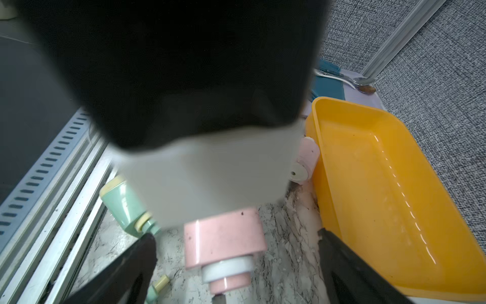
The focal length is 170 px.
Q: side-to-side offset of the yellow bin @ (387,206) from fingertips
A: Probably 33.3 centimetres right.
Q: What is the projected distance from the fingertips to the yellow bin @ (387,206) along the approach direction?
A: Approximately 22.4 centimetres.
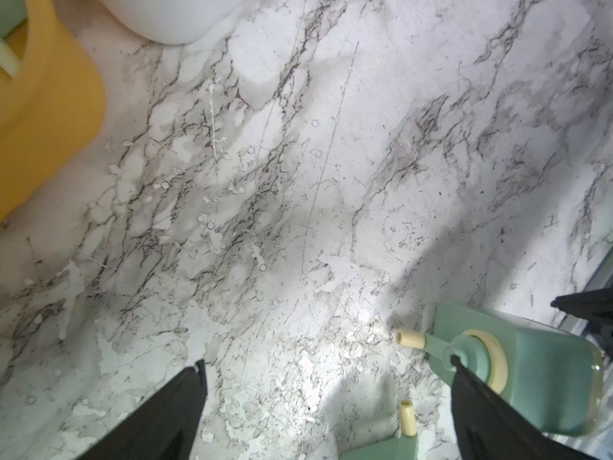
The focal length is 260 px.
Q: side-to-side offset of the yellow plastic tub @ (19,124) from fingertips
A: Probably 13.9 centimetres left.
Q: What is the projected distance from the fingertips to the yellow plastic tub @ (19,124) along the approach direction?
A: Approximately 6.5 centimetres.
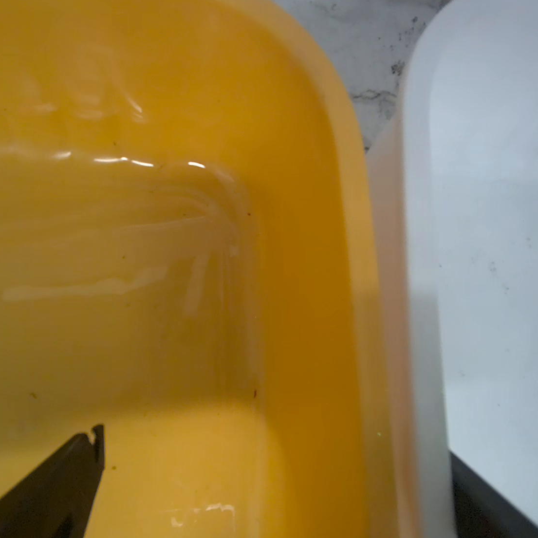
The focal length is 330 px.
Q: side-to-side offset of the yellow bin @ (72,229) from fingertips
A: Probably 7.1 centimetres left.
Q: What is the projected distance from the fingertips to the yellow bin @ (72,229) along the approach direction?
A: Approximately 6.3 centimetres.
